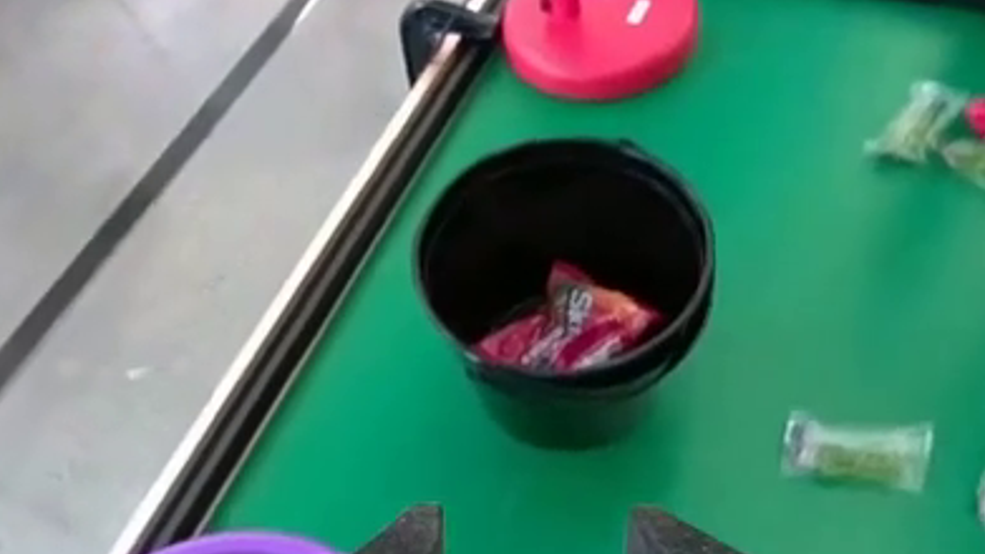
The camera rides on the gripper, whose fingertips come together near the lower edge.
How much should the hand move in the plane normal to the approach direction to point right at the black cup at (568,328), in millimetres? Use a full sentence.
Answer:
It's 48 mm right and 67 mm down in the gripper's frame.
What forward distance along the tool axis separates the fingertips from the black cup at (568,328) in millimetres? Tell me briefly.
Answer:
Something like 357 mm.
